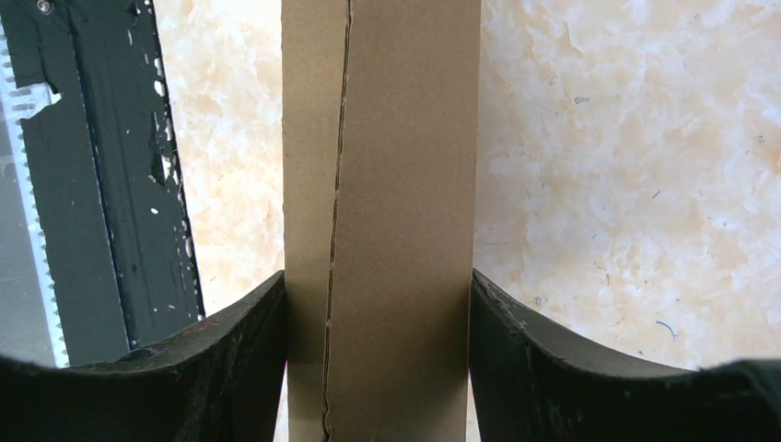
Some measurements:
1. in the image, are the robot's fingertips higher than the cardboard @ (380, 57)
no
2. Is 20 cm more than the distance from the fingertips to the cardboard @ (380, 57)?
yes
